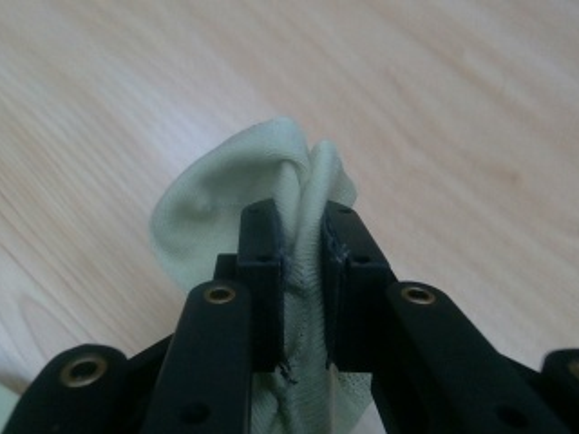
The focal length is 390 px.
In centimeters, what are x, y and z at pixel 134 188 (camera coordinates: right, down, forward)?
(-7.1, -1.3, 17.5)

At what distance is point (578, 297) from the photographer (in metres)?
0.205

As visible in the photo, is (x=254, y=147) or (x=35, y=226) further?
(x=35, y=226)

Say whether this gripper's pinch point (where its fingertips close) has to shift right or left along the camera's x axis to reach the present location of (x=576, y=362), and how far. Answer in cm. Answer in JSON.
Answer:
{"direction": "right", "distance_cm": 4.1}

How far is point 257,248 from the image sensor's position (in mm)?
81

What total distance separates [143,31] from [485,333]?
235mm

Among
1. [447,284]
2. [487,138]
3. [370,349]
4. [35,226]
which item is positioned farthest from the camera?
[487,138]

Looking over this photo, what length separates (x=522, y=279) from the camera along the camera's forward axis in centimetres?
20.2

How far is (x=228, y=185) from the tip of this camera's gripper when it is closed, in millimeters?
25

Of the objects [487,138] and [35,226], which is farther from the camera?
[487,138]

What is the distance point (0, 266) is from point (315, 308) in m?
0.135

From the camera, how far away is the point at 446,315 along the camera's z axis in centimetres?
6.6

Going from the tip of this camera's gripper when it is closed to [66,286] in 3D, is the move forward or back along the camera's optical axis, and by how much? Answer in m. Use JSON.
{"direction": "forward", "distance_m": 0.038}

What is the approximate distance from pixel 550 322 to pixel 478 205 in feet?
0.211

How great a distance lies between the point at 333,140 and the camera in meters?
0.212

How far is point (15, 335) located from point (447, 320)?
0.498 ft

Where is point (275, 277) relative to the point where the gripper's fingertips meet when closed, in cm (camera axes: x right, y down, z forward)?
(-0.2, 0.5, -3.6)

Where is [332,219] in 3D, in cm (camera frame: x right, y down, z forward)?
(1.0, 0.1, 9.5)

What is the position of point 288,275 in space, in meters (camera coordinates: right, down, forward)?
(0.000, 0.014, 0.094)

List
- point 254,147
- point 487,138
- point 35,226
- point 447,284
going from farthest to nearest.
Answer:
point 487,138, point 447,284, point 35,226, point 254,147

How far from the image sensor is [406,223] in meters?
0.201

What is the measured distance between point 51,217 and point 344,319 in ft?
0.465

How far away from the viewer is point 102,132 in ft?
0.600

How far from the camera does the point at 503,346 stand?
0.607ft

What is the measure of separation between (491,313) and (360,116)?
119mm

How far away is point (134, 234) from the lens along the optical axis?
16.6 centimetres

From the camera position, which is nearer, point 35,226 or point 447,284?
point 35,226
